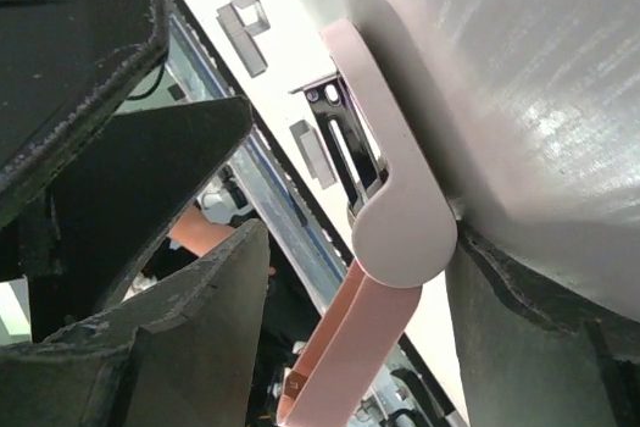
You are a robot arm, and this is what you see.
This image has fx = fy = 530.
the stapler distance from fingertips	31 mm
